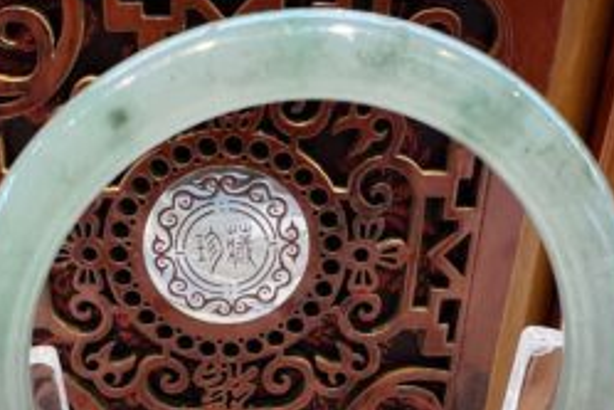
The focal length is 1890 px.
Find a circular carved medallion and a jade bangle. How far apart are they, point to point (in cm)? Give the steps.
Circular carved medallion: pixel (225, 245), depth ≈ 26.2 cm
Jade bangle: pixel (267, 80), depth ≈ 19.7 cm
Offset in the image plane ≈ 1.2 cm
Depth offset = 26.2 − 19.7 = 6.5 cm
Total distance = √(offset in the image plane² + depth offset²) = √(1.2² + 6.5²) = 6.6 cm
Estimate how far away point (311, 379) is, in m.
0.278
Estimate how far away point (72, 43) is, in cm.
24.4
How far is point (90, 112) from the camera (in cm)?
19.6
